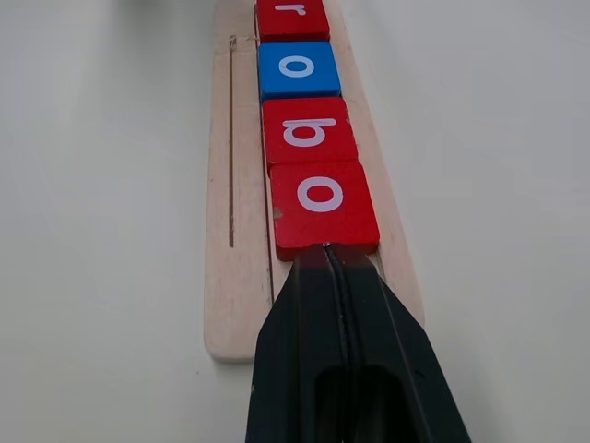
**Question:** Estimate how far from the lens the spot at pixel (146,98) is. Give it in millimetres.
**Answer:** 153 millimetres.

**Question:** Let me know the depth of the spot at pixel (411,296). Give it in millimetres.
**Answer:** 113 millimetres.

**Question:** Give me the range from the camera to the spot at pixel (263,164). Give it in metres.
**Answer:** 0.133 metres.

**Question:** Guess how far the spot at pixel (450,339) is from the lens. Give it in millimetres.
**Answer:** 111 millimetres.

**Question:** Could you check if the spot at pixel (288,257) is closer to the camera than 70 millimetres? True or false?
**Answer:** False.

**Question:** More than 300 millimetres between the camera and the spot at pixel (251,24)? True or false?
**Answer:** False.

